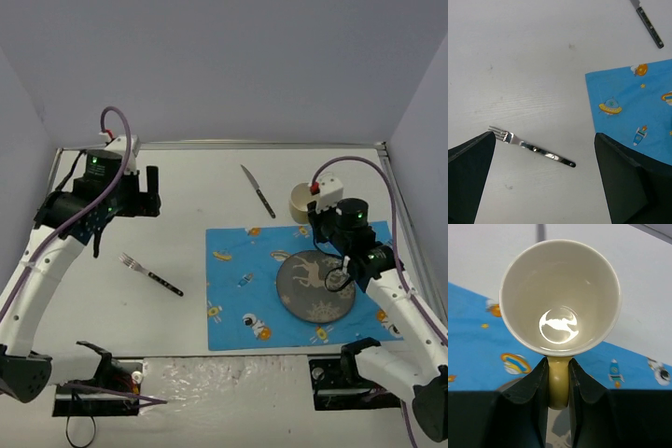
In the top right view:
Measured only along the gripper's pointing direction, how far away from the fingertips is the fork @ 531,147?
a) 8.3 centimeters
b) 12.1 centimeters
b
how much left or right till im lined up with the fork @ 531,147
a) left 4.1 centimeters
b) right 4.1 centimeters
a
